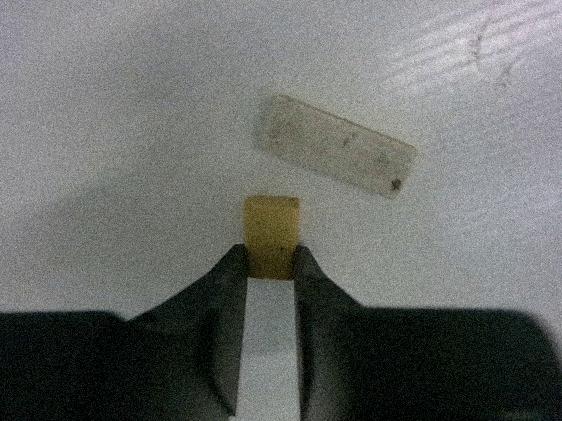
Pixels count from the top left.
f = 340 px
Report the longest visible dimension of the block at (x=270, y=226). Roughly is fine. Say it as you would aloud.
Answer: thirty-three millimetres
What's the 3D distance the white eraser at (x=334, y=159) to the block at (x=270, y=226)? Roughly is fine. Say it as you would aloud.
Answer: thirty-five millimetres
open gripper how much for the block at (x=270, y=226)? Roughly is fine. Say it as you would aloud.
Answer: twenty-one millimetres
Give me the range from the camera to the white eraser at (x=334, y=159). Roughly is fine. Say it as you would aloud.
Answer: one hundred twenty-three millimetres
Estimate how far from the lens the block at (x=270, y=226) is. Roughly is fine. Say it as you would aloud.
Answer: one hundred thirty-three millimetres
